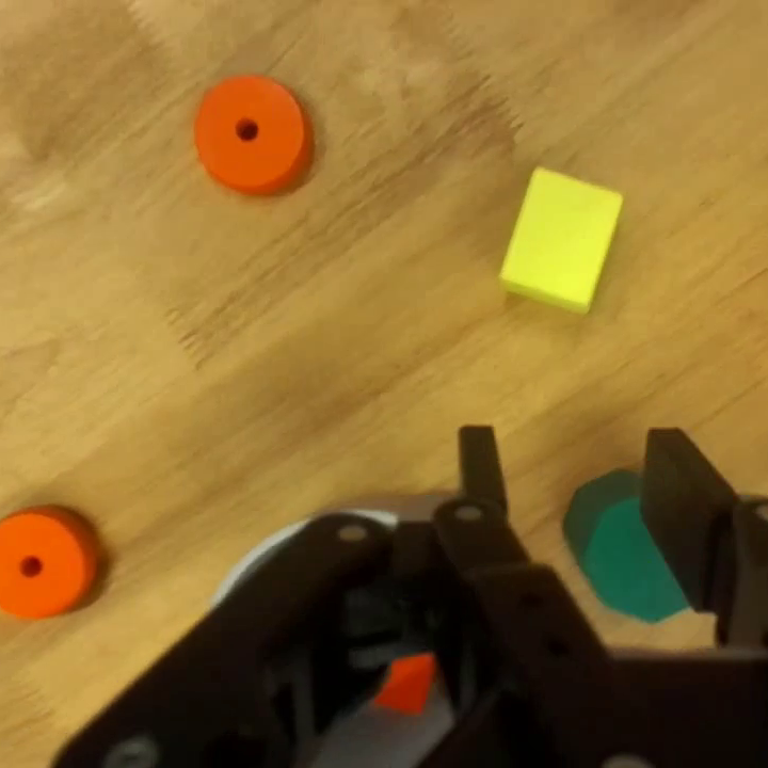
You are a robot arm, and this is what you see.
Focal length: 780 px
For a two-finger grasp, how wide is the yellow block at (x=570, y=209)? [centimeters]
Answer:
2.8 centimeters
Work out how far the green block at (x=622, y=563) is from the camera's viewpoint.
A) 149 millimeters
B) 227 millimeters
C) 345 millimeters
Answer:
B
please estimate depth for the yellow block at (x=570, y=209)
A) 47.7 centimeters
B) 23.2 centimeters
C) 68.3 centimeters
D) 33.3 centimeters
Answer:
B
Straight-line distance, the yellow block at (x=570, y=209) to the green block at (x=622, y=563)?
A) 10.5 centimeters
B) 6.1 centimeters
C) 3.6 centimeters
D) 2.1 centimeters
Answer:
A
